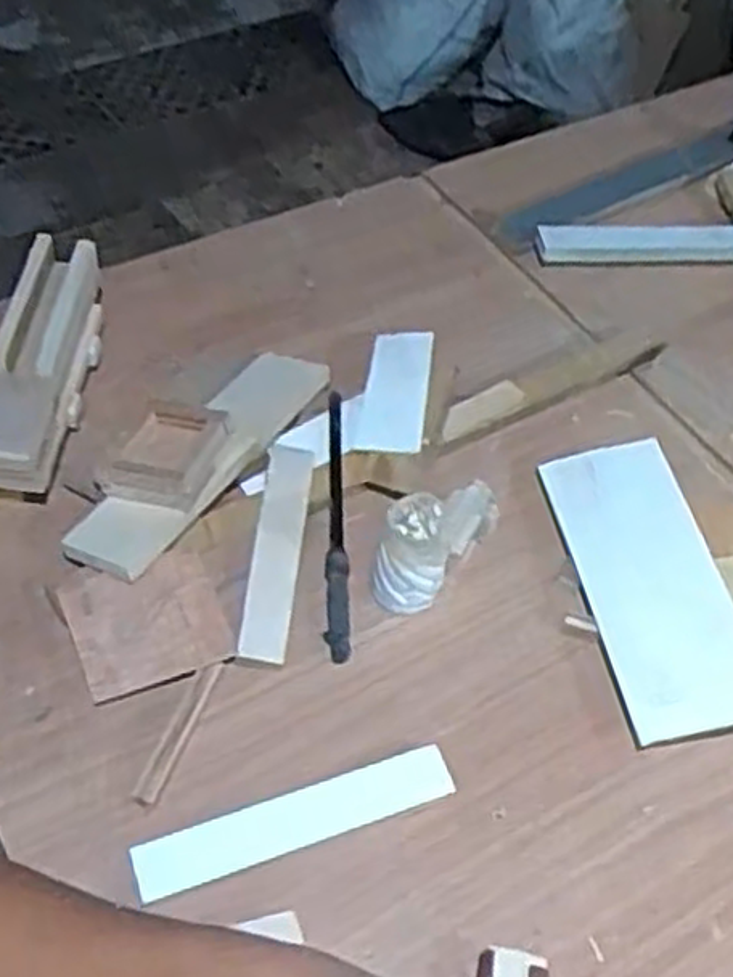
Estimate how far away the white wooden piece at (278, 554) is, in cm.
96.4
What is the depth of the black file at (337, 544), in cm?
101.7
